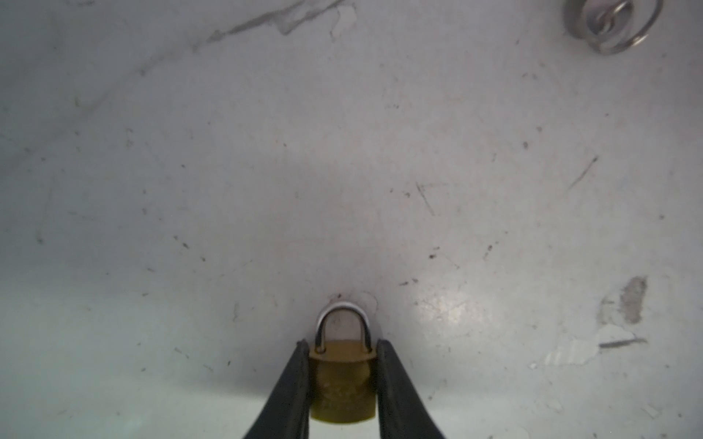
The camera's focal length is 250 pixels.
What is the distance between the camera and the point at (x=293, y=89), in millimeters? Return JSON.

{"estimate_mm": 82}

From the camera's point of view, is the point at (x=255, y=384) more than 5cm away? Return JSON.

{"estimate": true}

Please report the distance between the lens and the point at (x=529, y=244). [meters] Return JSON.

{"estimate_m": 0.089}

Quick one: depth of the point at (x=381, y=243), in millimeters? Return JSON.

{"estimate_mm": 90}

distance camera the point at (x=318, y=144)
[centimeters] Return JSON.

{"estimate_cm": 8.5}

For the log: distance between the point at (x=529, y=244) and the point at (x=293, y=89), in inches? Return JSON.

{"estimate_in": 3.8}

